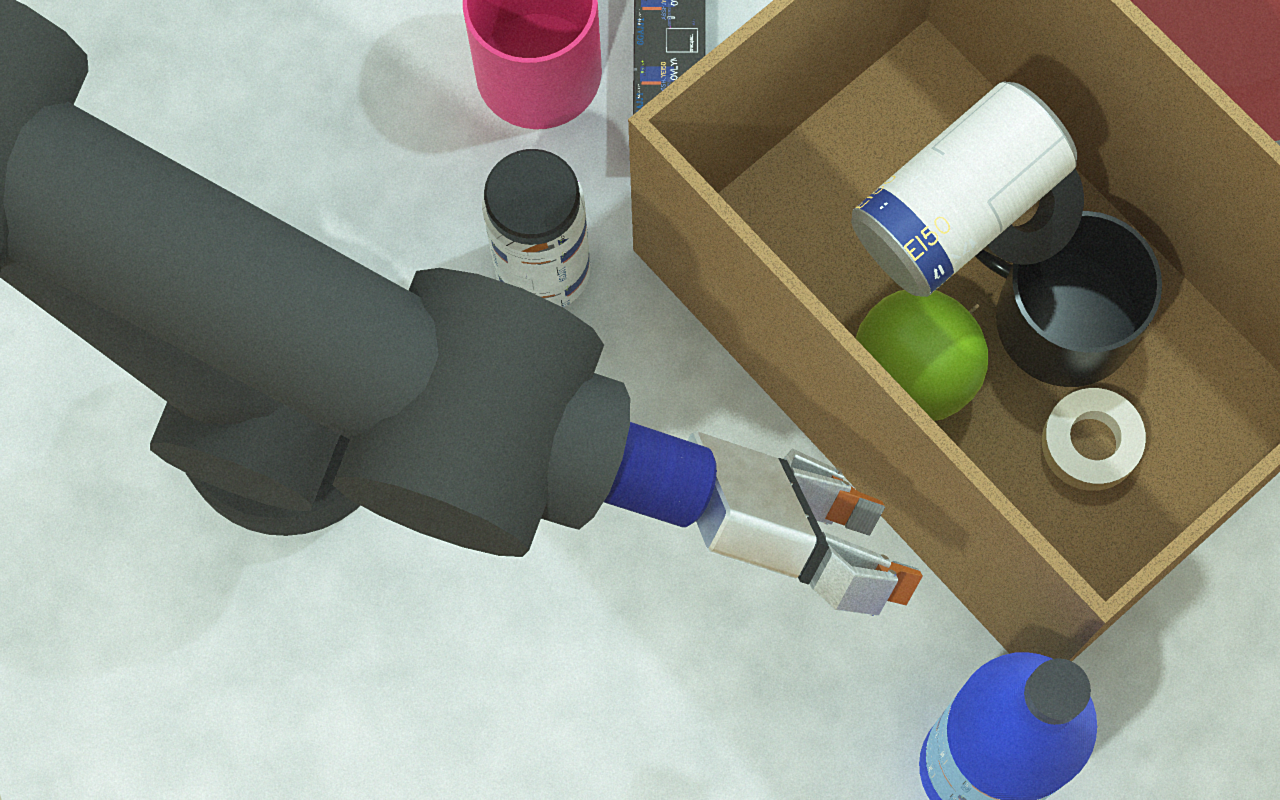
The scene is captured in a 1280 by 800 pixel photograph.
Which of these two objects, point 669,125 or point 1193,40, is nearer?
point 669,125

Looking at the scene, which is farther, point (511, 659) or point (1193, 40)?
point (1193, 40)

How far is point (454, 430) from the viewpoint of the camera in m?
1.138

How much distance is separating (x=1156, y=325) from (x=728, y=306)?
0.288m

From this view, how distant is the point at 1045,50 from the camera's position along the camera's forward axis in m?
1.472

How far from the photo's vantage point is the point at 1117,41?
4.542ft

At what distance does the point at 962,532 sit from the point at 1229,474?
0.231 m

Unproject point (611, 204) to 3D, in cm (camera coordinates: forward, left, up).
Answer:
(155.9, 1.9, 12.7)

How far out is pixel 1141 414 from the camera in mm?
1514

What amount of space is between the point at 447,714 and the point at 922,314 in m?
0.379

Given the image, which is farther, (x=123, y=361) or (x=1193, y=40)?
(x=1193, y=40)

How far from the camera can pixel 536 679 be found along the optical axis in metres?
1.475

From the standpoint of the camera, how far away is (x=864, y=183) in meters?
1.558

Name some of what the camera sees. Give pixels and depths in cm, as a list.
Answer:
- bottle (1011, 732): 123.2 cm

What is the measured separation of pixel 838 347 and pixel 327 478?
0.351 meters

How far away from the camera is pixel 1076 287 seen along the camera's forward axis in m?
1.533

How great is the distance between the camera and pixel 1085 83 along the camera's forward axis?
1459 mm

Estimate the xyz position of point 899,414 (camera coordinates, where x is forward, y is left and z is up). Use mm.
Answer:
(1304, -141, -8)
